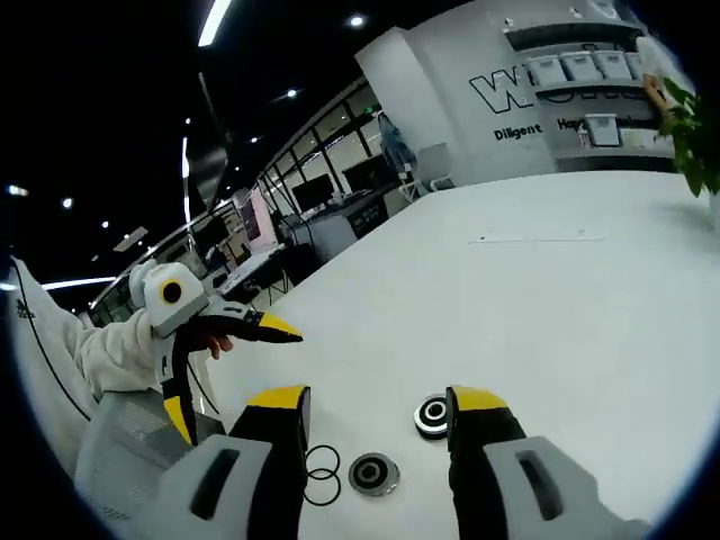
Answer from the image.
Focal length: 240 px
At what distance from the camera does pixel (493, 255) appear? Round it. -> approx. 0.40 metres
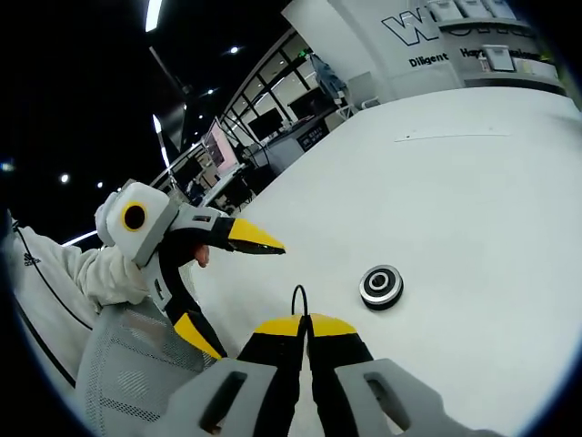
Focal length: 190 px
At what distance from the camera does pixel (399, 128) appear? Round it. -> approx. 0.46 metres
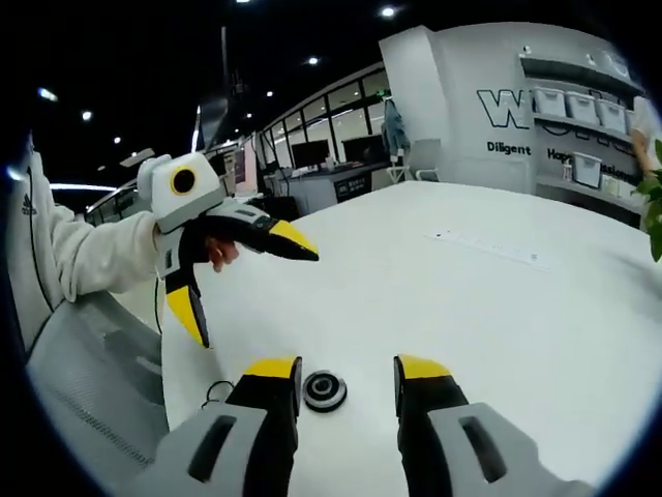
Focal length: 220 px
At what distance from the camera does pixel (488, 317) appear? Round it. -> approx. 0.23 metres
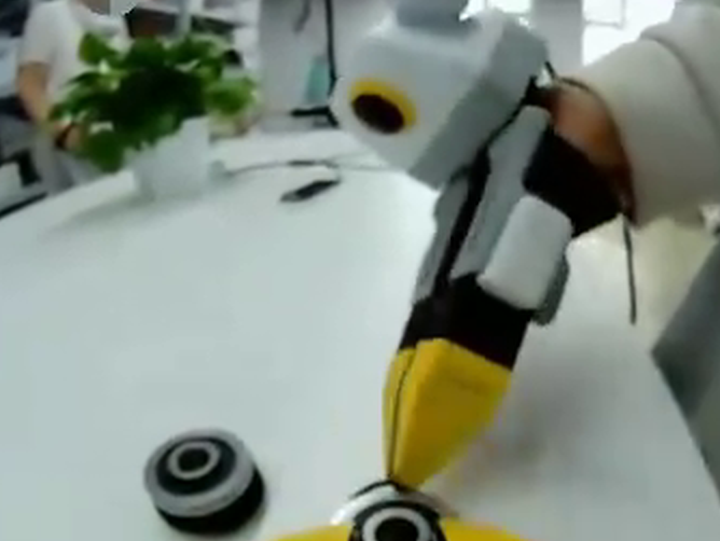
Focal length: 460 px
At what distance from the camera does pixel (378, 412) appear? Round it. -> approx. 0.20 metres
